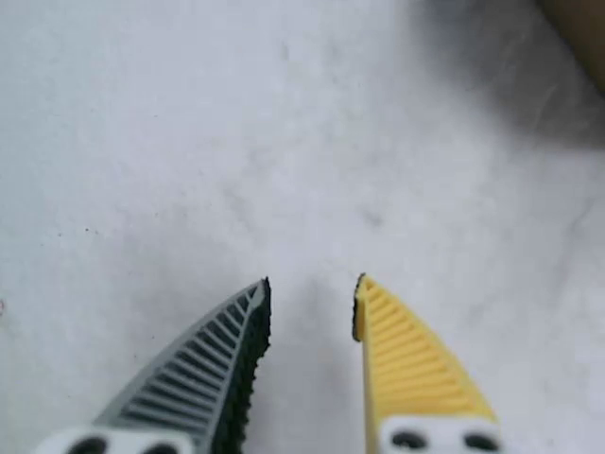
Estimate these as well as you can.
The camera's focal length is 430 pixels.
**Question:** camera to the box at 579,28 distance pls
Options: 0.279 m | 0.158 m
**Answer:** 0.158 m

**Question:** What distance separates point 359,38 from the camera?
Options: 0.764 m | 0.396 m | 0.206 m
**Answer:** 0.206 m

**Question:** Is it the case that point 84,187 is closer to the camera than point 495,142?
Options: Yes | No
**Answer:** No

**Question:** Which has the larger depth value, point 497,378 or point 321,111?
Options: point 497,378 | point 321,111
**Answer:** point 321,111

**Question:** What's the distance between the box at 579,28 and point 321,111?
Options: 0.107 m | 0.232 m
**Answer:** 0.107 m

